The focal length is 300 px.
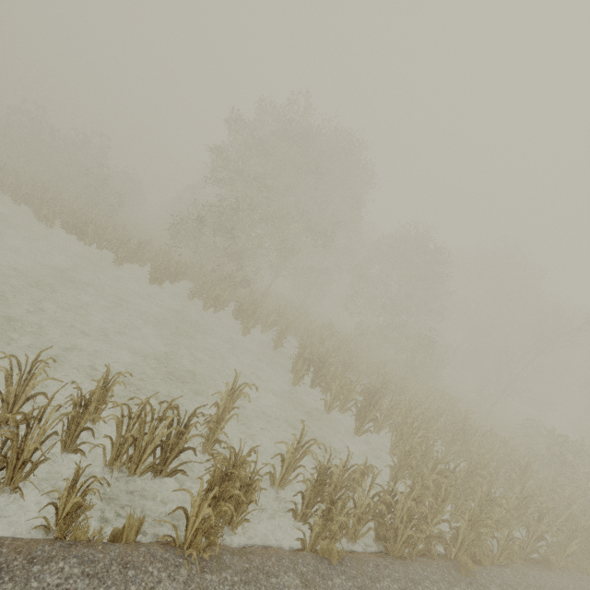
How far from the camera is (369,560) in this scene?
5.46m

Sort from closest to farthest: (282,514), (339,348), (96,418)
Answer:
(96,418)
(282,514)
(339,348)

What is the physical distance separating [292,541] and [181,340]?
334 inches

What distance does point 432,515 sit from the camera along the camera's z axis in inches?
260

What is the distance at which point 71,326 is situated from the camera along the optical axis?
9672mm

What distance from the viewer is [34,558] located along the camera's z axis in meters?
3.37

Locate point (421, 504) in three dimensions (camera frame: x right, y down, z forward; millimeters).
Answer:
(3013, 4985, 7012)

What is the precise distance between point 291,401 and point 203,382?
11.9 feet

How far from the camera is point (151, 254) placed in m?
21.1

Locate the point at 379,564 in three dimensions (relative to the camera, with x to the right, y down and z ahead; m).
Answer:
(1.56, 5.00, 5.47)

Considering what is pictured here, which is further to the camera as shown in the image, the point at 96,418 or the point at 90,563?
the point at 96,418

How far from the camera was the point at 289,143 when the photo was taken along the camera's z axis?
18.6m

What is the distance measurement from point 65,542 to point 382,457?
9663mm

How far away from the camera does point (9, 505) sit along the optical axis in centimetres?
449

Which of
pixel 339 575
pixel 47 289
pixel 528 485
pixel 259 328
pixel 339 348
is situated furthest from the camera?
pixel 259 328

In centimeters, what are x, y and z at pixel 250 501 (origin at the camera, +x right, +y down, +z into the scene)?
(-82, 380, 542)

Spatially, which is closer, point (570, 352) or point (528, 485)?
point (528, 485)

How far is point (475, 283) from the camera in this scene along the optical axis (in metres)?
34.1

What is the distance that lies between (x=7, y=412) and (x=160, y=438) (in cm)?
263

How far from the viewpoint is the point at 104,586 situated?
339 centimetres

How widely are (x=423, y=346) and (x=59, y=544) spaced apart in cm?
2206

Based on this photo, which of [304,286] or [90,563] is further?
[304,286]

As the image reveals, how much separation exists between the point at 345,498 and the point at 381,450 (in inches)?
231
